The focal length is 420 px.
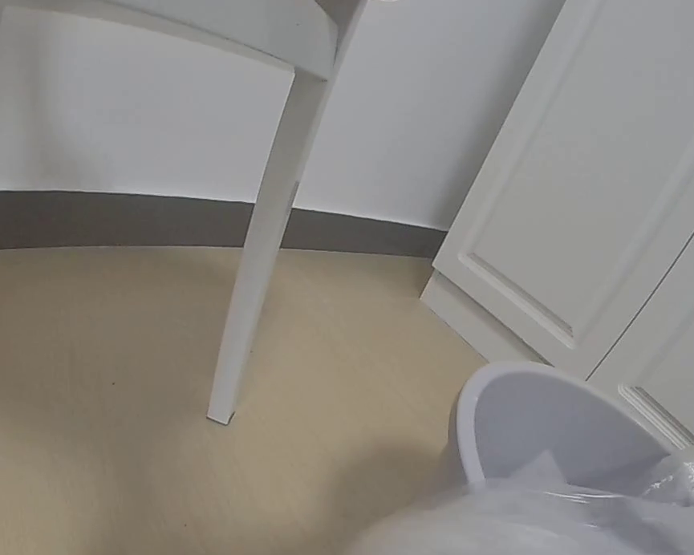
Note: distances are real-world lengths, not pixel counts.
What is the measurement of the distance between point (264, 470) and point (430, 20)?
86.1 cm

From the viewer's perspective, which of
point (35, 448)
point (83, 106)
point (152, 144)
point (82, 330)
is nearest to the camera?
point (35, 448)

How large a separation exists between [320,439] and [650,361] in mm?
524

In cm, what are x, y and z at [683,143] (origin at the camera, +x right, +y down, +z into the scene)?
(50.5, -23.2, 52.4)

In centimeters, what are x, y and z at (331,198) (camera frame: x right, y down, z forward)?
(-3.3, -17.3, 91.5)

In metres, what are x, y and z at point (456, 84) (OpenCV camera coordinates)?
(0.241, -0.449, 0.918)

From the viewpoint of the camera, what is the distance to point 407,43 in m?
0.794

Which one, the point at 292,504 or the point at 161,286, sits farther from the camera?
the point at 161,286

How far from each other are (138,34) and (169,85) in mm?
92

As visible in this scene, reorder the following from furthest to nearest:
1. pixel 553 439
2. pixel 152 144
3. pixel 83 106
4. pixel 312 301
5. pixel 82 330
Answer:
pixel 312 301 → pixel 152 144 → pixel 83 106 → pixel 82 330 → pixel 553 439

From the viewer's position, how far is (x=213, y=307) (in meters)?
0.621

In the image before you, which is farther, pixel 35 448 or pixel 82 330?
pixel 82 330

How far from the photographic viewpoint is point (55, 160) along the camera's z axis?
1.826 ft

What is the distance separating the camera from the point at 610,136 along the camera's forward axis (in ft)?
2.013

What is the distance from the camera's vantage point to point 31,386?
370 mm

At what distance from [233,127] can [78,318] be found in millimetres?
403

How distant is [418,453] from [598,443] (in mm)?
267

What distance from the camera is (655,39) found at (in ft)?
1.804

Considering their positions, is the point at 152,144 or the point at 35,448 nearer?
the point at 35,448

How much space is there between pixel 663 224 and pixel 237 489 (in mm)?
690

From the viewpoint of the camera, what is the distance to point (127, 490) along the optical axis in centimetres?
31.5

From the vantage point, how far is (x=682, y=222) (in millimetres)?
525

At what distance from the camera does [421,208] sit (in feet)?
3.594
